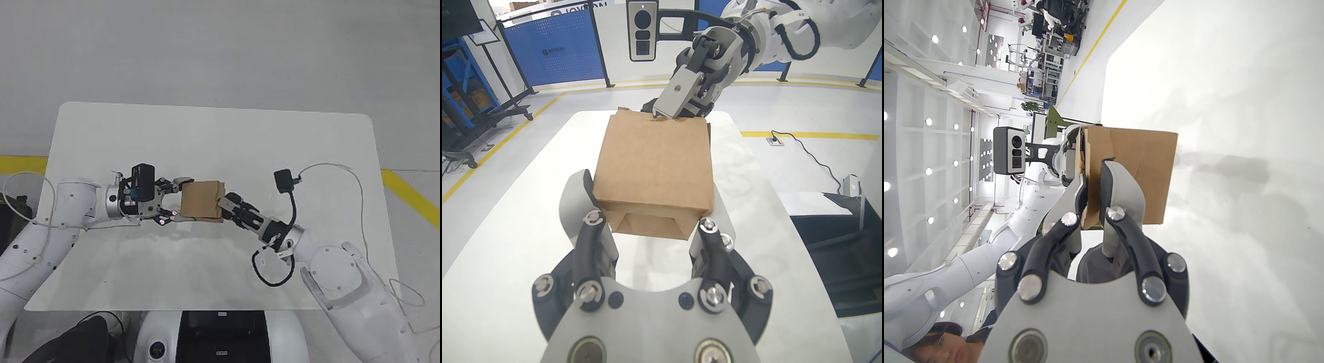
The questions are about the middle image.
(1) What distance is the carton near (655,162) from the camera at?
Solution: The camera is 115mm from the carton near (655,162).
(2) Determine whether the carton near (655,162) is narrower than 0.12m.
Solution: yes
